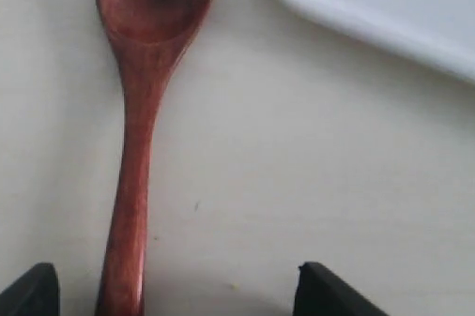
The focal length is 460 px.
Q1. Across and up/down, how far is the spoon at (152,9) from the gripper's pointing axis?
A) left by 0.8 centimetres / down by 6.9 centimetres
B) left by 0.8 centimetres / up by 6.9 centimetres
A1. B

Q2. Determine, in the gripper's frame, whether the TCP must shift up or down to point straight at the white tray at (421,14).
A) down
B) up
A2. B

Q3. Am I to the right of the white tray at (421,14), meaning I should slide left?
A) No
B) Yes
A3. A

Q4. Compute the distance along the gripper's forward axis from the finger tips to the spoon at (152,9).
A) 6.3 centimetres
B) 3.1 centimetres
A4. A

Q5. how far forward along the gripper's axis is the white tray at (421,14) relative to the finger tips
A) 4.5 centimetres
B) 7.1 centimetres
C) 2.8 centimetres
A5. B

